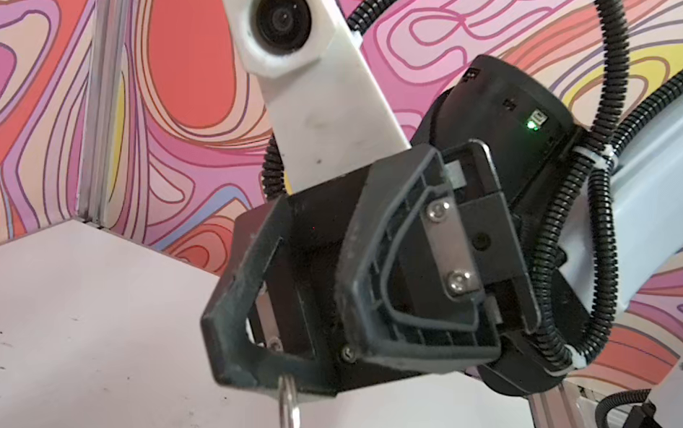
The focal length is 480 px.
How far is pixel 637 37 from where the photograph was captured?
0.598m

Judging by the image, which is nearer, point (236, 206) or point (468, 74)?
point (468, 74)

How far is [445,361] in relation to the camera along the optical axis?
14.3 cm

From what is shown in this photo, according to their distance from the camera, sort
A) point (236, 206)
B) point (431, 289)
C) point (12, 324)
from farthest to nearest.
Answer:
1. point (236, 206)
2. point (12, 324)
3. point (431, 289)

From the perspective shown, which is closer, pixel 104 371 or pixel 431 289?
pixel 431 289

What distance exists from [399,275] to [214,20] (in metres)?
0.654

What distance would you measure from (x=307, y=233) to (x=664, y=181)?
0.644ft

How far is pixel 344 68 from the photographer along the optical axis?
17.7 cm

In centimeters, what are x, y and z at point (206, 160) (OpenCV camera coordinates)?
(-21.8, -8.1, 75.8)

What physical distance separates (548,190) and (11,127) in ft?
2.235

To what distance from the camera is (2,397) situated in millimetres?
404

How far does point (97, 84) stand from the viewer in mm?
748

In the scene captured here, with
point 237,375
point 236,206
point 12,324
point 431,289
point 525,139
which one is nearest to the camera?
point 237,375

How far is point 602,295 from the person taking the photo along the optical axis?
0.822ft

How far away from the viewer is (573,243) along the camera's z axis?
256mm

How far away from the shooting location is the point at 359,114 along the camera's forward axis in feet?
0.609

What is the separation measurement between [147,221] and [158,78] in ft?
0.748

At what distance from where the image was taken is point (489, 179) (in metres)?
0.176

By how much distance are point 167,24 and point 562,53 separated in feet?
1.812

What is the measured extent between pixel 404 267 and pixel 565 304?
137mm

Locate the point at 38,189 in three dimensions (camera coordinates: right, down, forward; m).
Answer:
(-0.468, -0.036, 0.704)

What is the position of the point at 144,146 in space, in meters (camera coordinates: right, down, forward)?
(-0.331, -0.106, 0.779)

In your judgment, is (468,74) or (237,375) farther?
(468,74)
